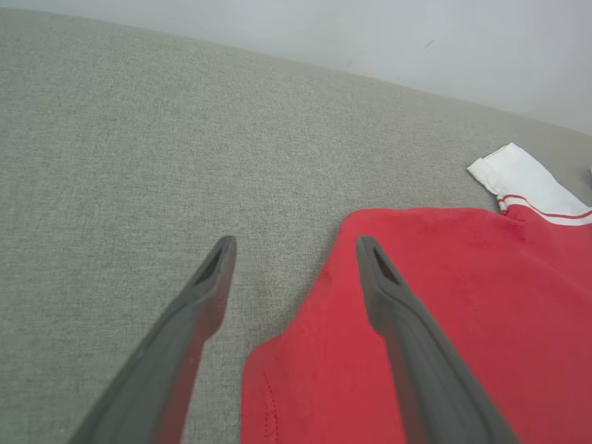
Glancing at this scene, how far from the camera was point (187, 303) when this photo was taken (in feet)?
0.249

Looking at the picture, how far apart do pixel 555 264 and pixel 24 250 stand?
1.209 feet

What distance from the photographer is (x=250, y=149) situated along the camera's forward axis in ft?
0.710

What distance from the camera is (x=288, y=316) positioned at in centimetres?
16.5

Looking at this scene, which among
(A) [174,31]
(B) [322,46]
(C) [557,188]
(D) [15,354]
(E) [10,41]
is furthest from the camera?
(B) [322,46]

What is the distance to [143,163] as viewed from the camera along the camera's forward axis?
0.185 m

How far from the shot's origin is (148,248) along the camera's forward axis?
16.0 centimetres

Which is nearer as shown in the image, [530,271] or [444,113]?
[530,271]

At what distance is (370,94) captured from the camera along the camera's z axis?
0.320 meters

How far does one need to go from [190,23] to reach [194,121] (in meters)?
0.304

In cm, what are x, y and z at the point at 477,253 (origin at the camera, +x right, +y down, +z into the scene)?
(13.5, 2.3, 22.5)

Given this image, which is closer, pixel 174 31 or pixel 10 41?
pixel 10 41

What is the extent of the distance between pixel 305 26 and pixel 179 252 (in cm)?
43.0

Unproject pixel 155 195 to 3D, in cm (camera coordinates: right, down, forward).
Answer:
(-8.5, -1.6, 17.7)

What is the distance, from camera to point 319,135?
24.7cm

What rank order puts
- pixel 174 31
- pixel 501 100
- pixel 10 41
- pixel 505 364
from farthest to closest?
pixel 501 100
pixel 174 31
pixel 10 41
pixel 505 364

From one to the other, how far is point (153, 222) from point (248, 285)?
6.5 centimetres

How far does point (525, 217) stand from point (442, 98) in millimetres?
202

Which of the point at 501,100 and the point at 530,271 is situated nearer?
the point at 530,271

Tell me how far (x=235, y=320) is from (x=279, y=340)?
0.024 metres

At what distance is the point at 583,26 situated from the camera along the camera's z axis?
1.661 ft

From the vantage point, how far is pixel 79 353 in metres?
0.131

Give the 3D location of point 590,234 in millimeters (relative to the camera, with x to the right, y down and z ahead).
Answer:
(291, 13, 289)
